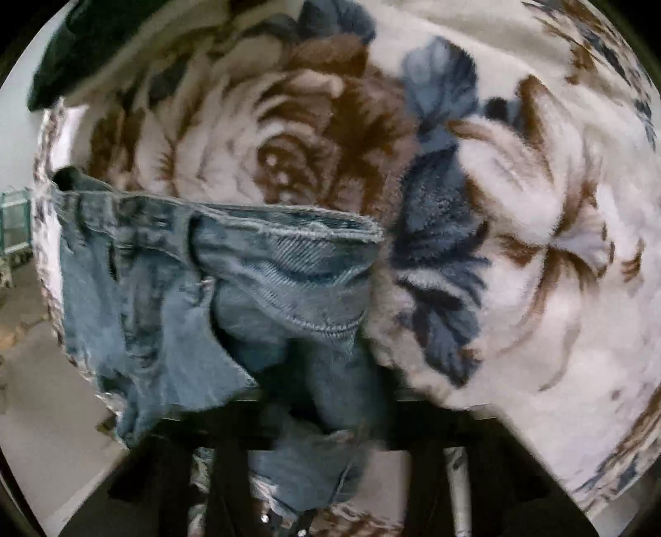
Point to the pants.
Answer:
(165, 289)

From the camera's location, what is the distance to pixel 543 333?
0.062 metres
